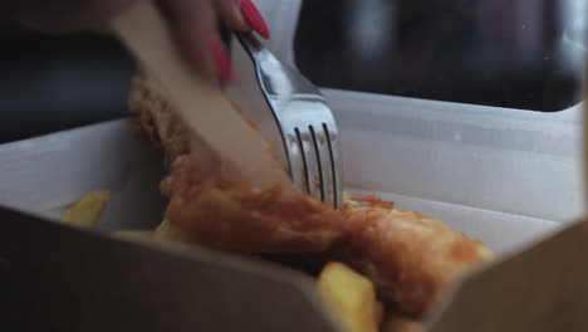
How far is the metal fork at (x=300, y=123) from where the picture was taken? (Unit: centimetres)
Maybe 46.3 cm.
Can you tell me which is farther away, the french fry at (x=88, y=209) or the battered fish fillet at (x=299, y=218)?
The more distant is the french fry.
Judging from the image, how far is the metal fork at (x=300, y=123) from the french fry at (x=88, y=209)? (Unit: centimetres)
Straight line: 12.0 cm.
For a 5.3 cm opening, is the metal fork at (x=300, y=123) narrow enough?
Yep.
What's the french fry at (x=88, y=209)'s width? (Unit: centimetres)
My estimate is 1.4 cm.
